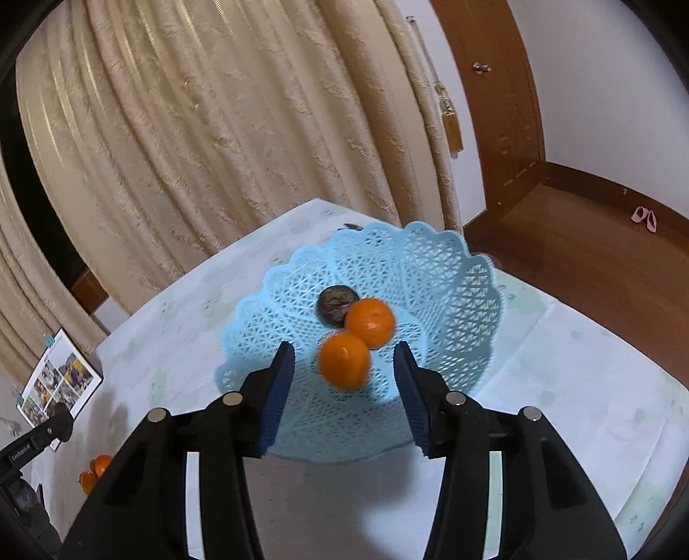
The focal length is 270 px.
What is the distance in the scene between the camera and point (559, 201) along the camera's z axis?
137.9 cm

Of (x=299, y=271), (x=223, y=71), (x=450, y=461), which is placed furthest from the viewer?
(x=223, y=71)

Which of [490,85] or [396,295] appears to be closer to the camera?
[396,295]

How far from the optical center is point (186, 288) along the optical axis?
452 millimetres

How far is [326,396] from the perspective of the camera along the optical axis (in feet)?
0.627

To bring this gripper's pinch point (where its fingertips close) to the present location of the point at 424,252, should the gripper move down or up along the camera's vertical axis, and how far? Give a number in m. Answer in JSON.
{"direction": "up", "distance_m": 0.063}

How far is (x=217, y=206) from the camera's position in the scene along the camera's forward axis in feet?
2.257

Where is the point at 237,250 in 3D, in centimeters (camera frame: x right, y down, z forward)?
(-20.1, -6.3, 48.1)

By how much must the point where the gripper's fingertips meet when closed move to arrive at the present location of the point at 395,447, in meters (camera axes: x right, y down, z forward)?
(0.023, 0.037, -0.029)

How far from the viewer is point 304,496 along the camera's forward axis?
0.135m

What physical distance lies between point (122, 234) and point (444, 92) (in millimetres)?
1279

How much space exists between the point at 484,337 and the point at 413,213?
0.814 m

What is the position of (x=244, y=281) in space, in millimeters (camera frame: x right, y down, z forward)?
(-149, -3, 388)

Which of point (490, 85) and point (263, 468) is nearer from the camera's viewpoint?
point (263, 468)

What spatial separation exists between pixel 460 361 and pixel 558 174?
7.638ft

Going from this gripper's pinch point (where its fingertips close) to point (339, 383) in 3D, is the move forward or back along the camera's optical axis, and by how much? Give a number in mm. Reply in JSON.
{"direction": "forward", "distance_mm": 38}

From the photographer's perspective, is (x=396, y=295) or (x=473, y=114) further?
(x=473, y=114)

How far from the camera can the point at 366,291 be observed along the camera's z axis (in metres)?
0.258

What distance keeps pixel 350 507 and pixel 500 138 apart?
1.705 meters

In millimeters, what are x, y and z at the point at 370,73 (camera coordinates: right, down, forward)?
(88, -632, 610)

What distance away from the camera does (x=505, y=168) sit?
4.224 feet

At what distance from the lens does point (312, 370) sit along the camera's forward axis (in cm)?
21.6

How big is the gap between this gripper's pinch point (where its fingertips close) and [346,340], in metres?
0.044

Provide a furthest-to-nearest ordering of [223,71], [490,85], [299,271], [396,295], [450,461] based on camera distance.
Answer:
1. [490,85]
2. [223,71]
3. [299,271]
4. [396,295]
5. [450,461]

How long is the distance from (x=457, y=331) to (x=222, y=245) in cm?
62.6

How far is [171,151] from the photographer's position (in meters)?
0.547
